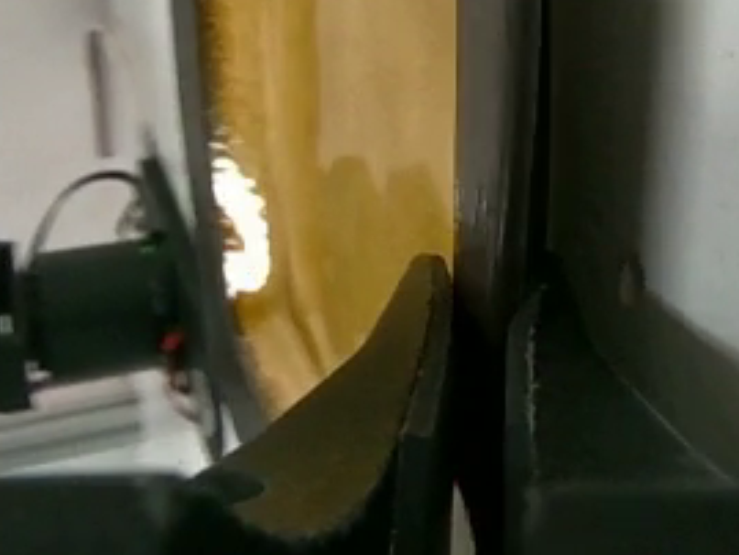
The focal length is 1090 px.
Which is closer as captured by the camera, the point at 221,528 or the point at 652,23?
the point at 221,528

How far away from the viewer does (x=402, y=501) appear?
0.073 m

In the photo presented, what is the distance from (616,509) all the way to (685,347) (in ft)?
0.305

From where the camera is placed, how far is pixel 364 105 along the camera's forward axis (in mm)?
192

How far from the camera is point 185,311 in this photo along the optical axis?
1.660ft

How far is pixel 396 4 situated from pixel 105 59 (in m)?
0.649

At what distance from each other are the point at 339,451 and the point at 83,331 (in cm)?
44.0

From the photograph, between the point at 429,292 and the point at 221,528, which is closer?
the point at 221,528

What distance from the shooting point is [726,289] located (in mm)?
111

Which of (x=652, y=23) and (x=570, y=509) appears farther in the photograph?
(x=652, y=23)

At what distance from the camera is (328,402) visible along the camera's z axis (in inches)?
3.81

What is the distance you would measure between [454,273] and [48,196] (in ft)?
2.381

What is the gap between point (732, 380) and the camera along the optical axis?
0.114 meters

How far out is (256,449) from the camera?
8.8 cm

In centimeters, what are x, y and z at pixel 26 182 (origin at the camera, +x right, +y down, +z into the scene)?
(-23.9, -6.9, 80.7)

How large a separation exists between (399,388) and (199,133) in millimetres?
198

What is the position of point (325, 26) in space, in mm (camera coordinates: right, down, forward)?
(-8, -47, 202)

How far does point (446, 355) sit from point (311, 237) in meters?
0.128

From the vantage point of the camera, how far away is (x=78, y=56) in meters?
0.773

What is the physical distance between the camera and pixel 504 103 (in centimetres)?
11.7

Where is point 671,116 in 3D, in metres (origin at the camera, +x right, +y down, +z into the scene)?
(0.033, -0.017, 0.115)
